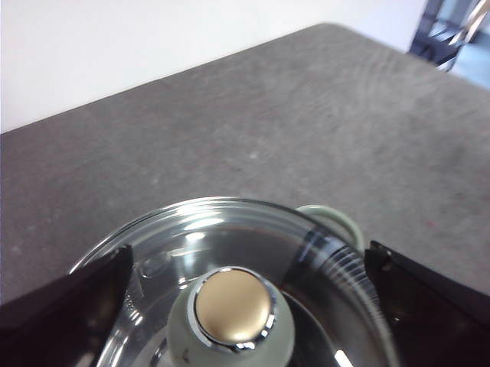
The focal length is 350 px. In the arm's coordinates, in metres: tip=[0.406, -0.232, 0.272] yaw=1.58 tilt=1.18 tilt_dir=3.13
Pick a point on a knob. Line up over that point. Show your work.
Knob: pixel (233, 310)
Where the gripper would land: (245, 325)
Offset right in the image ≈ -0.006 m
Offset up in the image ≈ 0.007 m
Image right, in the arm's axes = (cos(yaw), sin(yaw)) = (cos(1.58), sin(1.58)) = (-0.009, 1.000)
Image up, in the arm's axes = (-sin(yaw), cos(yaw)) = (-1.000, -0.009)
Move = offset right * image right + offset up * image up = -0.006 * (-0.009, 1.000) + 0.007 * (-1.000, -0.009) = (-0.007, -0.006) m
New position = tip + move = (0.406, -0.232) + (-0.007, -0.006) = (0.399, -0.238) m
Distance to move = sqrt((-0.007)^2 + (-0.006)^2) = 0.009 m
Already lined up (within 0.02 m)? 0.009 < 0.02, so yes
